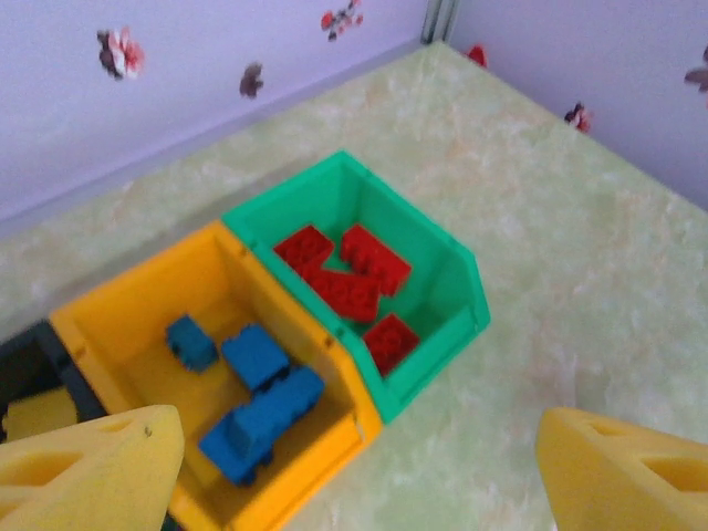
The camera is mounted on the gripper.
1. If the black bin at <20, 371> were shoved to the right across the picture, would it head toward the edge or the middle?
the middle
2. Suppose the black bin at <20, 371> moved straight down the image without any sideways drift. Would it end up in the right half of the frame?
no
